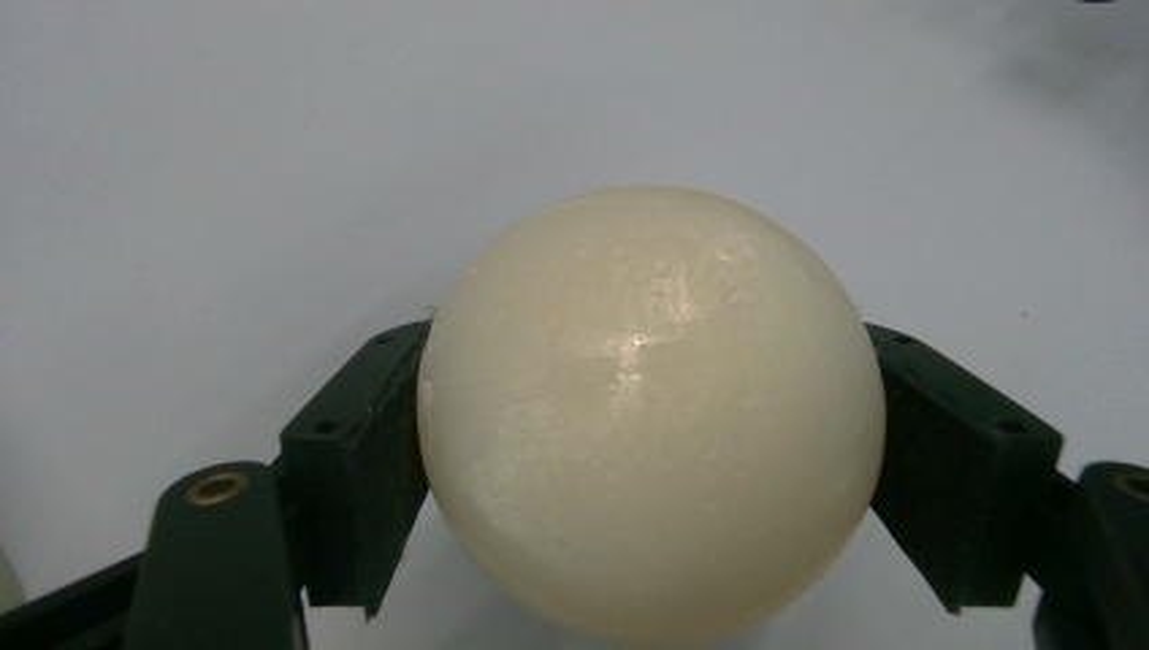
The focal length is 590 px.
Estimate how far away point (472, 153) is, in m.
0.18
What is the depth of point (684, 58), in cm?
20.6
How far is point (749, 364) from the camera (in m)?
0.07
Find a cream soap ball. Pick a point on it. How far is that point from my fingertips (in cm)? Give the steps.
Where the fingertips would meet: at (624, 364), depth ≈ 11.4 cm
Cream soap ball: at (651, 404), depth ≈ 6.7 cm
Forward = object depth - fingertip depth = 6.7 - 11.4 = -4.7 cm
Right of the fingertips ≈ -0.1 cm
Down from the fingertips ≈ 0.2 cm
Straight-line distance = √(forward² + right² + down²) = √((-4.7)² + (-0.1)² + 0.2²) = 4.7 cm
